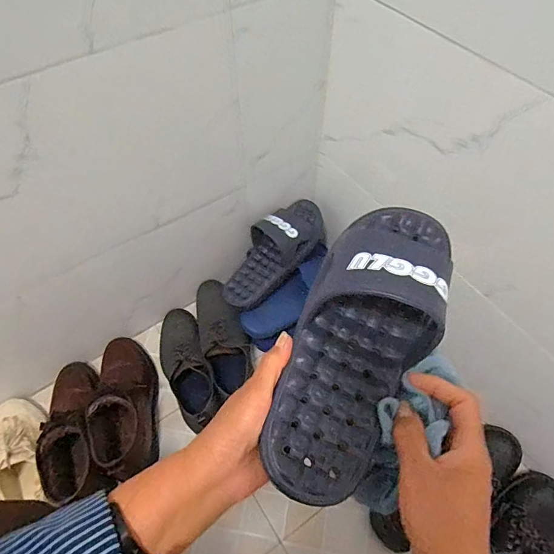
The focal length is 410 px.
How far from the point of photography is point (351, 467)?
311mm

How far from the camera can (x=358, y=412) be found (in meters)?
0.332

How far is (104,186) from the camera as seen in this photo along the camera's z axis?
0.617 metres

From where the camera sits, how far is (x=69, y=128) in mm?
520

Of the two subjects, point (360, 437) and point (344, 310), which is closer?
point (360, 437)

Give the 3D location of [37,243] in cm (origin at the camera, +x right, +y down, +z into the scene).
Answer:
(-36.0, -5.1, 61.9)

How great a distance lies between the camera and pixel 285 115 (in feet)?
2.308

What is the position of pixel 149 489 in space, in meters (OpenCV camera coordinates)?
(-0.092, 0.154, 0.298)

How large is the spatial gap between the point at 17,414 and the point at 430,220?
824 millimetres

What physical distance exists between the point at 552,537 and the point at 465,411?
54.8 centimetres

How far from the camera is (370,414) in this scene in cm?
33.0

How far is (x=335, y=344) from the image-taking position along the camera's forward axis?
355mm

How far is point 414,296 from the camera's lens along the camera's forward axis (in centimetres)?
31.6

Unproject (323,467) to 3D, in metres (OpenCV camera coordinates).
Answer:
(0.035, 0.144, 0.310)

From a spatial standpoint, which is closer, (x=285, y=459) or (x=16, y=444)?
(x=285, y=459)

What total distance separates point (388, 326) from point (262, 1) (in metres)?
0.454

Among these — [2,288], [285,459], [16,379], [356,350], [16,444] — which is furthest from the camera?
[16,379]

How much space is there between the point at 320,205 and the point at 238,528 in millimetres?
645

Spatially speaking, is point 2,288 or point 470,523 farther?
point 2,288

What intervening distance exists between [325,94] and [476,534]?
65.8 cm

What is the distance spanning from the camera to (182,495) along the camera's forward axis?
0.297 m

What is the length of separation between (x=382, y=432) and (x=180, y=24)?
1.661 ft

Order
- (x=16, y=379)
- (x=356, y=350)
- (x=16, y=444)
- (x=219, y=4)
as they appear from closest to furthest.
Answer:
(x=356, y=350) → (x=219, y=4) → (x=16, y=444) → (x=16, y=379)
